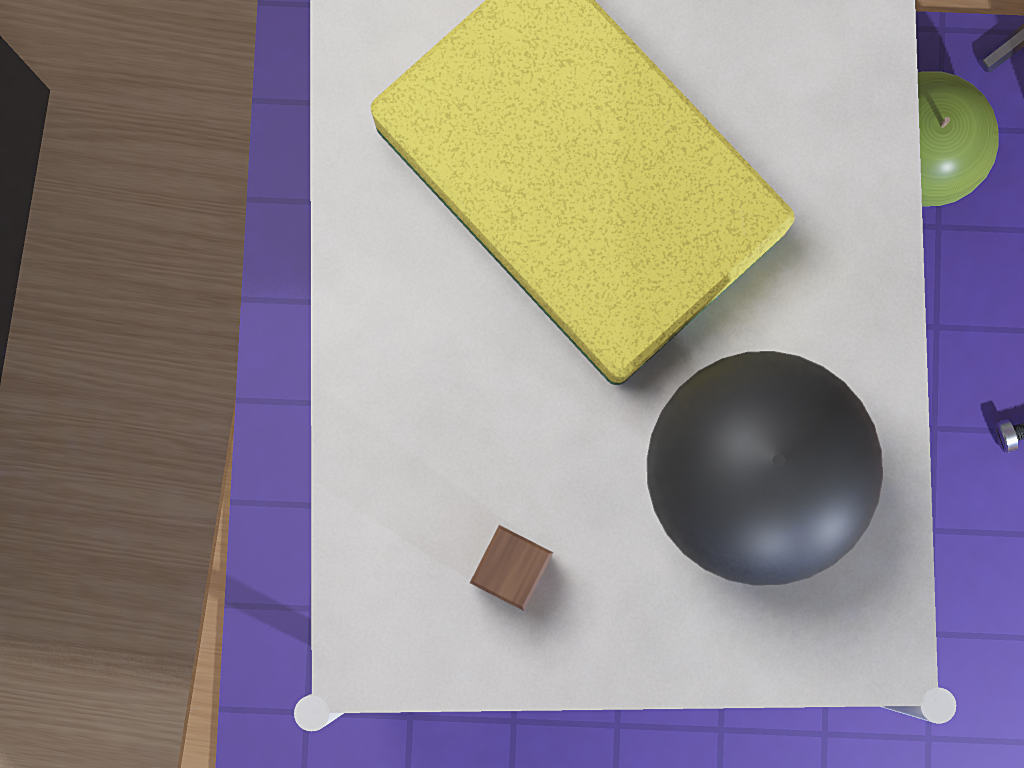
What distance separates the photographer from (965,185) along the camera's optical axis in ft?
3.10

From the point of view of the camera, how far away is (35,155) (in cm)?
170.1

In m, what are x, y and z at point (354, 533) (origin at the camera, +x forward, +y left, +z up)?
(0.617, 0.047, -0.045)

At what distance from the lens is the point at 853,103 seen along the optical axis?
2.067 ft

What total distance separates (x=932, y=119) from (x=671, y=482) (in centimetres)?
42.1

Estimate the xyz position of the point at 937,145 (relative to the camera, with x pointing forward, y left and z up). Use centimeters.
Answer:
(93.2, -19.3, 10.8)

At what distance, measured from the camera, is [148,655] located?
1670 mm

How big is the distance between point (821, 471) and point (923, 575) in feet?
0.26

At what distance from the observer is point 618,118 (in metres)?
0.60

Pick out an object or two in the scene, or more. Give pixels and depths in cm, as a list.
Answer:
- sponge (582,173): 60.0 cm
- block (511,567): 58.9 cm

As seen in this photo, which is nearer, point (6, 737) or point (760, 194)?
point (760, 194)

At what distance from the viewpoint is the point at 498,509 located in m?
0.62

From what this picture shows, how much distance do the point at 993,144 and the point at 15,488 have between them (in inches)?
38.97

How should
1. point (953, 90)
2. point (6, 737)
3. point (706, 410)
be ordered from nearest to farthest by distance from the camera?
point (706, 410)
point (953, 90)
point (6, 737)

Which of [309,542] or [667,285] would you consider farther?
[309,542]

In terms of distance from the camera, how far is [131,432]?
1689mm

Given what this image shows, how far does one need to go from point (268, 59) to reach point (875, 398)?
46.7cm

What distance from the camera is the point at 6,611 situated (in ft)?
5.49
